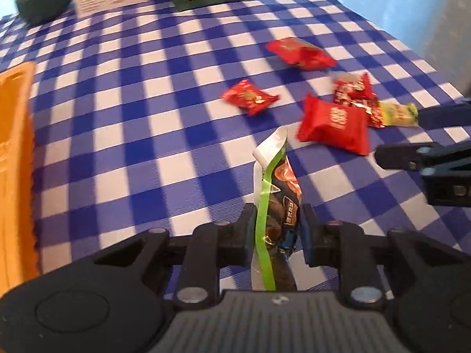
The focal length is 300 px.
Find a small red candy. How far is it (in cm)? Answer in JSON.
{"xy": [244, 95], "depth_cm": 26.7}
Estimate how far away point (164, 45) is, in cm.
33.8
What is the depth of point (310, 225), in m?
0.11
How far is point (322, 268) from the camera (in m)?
0.18
